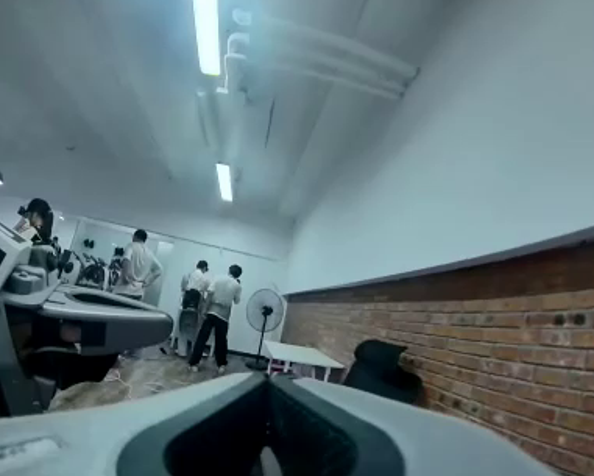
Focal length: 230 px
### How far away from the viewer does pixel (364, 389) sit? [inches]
45.6

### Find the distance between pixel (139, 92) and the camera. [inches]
91.4

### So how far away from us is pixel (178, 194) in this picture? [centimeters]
446.9

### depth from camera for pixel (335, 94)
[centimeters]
217.9

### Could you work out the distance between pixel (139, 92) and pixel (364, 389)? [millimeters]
3736

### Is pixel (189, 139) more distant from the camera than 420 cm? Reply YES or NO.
NO.

